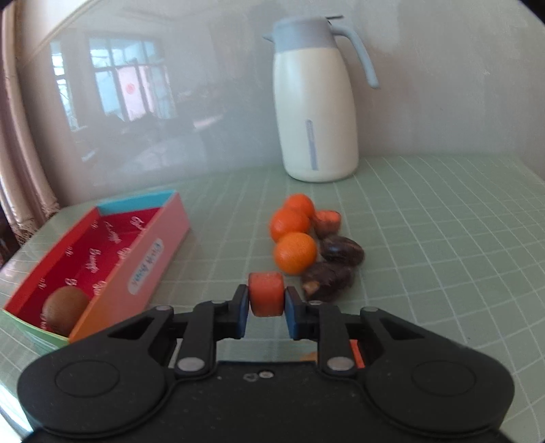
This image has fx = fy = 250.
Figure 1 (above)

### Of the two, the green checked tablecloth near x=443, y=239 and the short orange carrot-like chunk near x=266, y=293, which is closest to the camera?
the short orange carrot-like chunk

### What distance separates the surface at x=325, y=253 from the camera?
21.1 centimeters

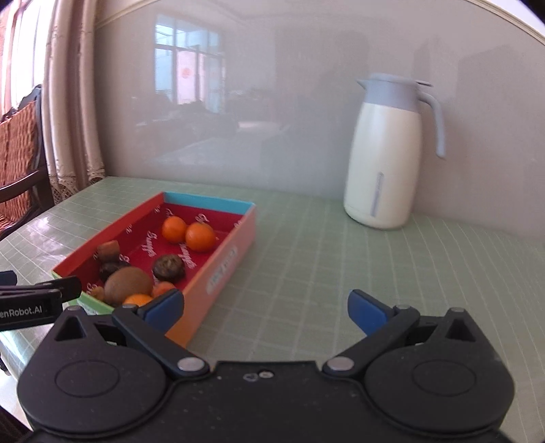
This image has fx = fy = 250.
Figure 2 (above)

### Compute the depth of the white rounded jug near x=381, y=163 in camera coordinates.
35.8 centimeters

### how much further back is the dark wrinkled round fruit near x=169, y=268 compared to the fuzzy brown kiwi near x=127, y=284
5.6 centimeters

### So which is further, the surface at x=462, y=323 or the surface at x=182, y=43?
the surface at x=182, y=43

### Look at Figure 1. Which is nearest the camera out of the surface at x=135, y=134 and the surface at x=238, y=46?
the surface at x=238, y=46

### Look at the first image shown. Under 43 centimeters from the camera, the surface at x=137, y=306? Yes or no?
yes

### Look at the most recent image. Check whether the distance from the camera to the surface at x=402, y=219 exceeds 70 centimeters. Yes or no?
no

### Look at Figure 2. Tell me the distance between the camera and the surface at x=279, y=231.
39.7 centimeters

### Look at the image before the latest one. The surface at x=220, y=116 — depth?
45.9 centimeters

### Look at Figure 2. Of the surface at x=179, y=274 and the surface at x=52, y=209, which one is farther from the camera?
the surface at x=52, y=209

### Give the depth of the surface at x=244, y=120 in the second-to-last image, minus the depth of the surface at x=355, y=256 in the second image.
11.9 centimeters

